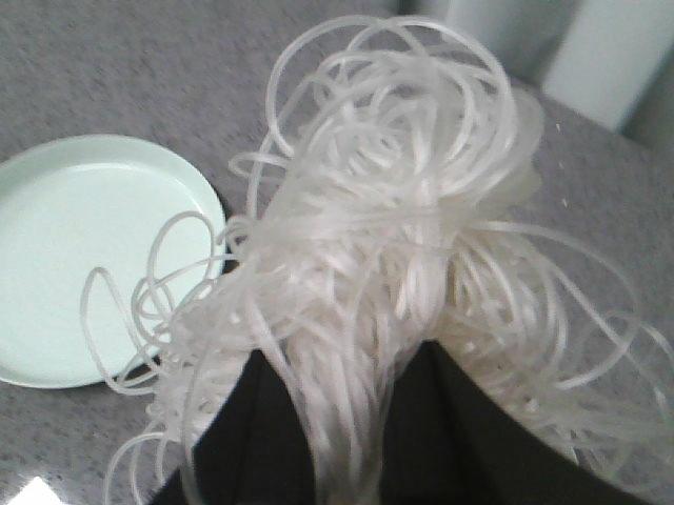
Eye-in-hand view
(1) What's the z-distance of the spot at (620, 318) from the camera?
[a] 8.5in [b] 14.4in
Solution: b
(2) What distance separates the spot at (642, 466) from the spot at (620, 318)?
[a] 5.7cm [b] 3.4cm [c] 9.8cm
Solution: c
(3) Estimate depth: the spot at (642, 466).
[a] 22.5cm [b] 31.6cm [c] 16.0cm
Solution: b
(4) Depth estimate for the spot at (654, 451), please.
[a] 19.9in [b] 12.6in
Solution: b
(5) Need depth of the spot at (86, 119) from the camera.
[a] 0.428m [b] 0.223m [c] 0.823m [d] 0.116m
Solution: a
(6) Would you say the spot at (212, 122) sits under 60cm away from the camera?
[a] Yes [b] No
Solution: a
